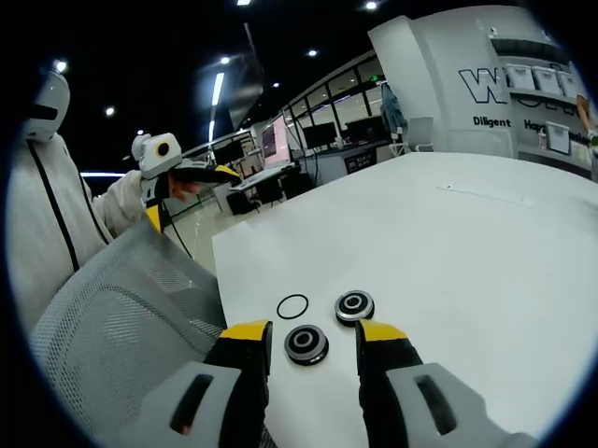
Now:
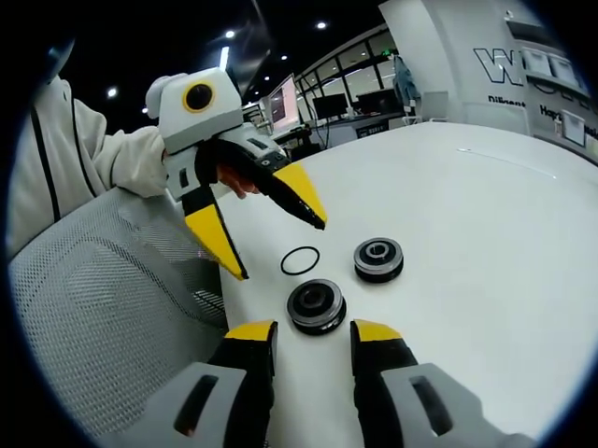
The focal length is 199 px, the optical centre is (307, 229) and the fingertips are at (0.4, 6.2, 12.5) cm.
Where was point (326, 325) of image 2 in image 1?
[314, 358]
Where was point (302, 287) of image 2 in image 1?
[294, 332]
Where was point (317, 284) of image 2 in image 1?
[306, 329]
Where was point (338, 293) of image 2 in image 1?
[322, 335]
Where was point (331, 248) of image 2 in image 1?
[317, 296]
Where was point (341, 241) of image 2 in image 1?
[326, 288]
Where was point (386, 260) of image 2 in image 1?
[360, 310]
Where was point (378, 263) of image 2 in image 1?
[354, 312]
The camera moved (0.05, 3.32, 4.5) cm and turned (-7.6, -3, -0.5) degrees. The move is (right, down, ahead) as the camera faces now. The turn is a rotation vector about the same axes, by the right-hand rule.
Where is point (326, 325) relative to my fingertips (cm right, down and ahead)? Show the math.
Match in image 1: (314, 358)
Lens distortion: too large to triangulate
Depth by eye ≈ 12.2 cm
Right of the camera ≈ 1.2 cm
Down from the camera ≈ 6.4 cm
From the fingertips = (right, down, depth) − fingertips = (1.2, 6.4, 12.2) − (0.4, 6.2, 12.5) = (0.8, 0.2, -0.3) cm
Would closing now pinch that exact spot? yes
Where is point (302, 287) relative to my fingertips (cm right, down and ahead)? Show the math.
Match in image 1: (294, 332)
Lens distortion: too large to triangulate
Depth by eye ≈ 14.9 cm
Right of the camera ≈ -0.4 cm
Down from the camera ≈ 4.5 cm
From the fingertips = (right, down, depth) − fingertips = (-0.4, 4.5, 14.9) − (0.4, 6.2, 12.5) = (-0.8, -1.7, 2.4) cm
Would closing now pinch that exact spot? no
